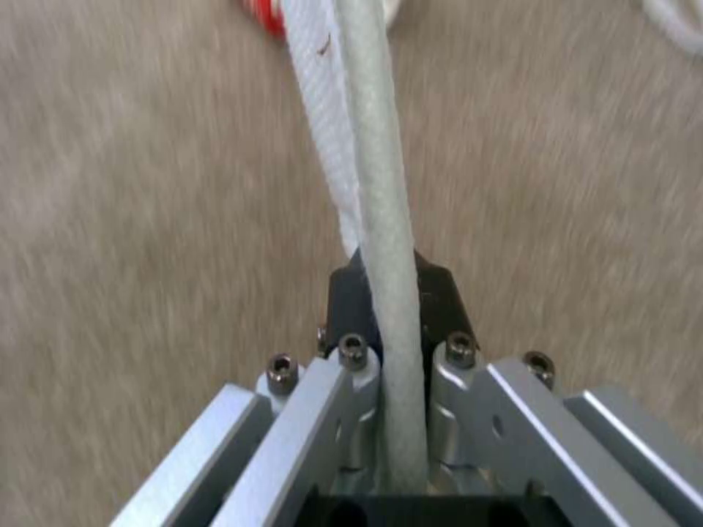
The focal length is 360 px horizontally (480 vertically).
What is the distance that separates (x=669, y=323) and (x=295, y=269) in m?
0.222

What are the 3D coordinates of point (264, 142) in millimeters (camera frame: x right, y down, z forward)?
(-60, -63, 244)

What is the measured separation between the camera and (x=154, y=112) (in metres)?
0.253

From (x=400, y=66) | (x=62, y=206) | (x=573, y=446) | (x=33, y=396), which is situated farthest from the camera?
(x=400, y=66)

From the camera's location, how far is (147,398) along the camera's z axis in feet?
0.609

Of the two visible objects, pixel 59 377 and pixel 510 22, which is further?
pixel 510 22

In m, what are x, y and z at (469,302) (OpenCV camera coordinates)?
(0.069, 0.018, 0.205)

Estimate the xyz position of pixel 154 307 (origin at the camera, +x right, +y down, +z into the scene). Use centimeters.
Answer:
(-11.4, 2.0, 20.3)

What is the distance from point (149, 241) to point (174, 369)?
2.60 inches

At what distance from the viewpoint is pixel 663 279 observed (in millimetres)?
212

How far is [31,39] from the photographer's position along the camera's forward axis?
27.7 cm

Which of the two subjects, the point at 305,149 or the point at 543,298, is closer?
the point at 543,298

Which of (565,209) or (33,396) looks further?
(565,209)

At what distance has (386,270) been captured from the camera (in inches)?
3.95

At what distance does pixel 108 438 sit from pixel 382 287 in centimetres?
16.7

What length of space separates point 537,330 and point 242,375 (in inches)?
6.60

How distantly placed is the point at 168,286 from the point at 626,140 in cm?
31.9

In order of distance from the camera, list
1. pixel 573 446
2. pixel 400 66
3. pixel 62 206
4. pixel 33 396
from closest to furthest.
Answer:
pixel 573 446
pixel 33 396
pixel 62 206
pixel 400 66

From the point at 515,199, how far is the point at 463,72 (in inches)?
3.60

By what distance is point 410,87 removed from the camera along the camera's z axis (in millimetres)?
264

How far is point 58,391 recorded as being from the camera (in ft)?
0.611

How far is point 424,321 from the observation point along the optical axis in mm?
108

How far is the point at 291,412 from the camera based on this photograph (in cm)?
7.1
